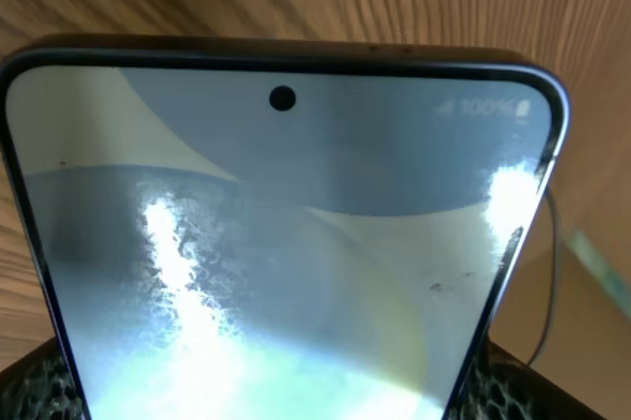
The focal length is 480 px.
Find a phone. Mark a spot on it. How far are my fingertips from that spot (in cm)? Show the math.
Where the fingertips would meet: at (273, 362), depth ≈ 9.5 cm
Phone: at (278, 190), depth ≈ 7.0 cm
Forward = object depth - fingertip depth = 7.0 - 9.5 = -2.5 cm
Right of the fingertips ≈ 0.1 cm
Down from the fingertips ≈ -3.4 cm
Total distance = √(forward² + right² + down²) = √((-2.5)² + 0.1² + (-3.4)²) = 4.2 cm
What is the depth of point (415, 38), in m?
0.174
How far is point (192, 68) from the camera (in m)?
0.061
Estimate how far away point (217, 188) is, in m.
0.070
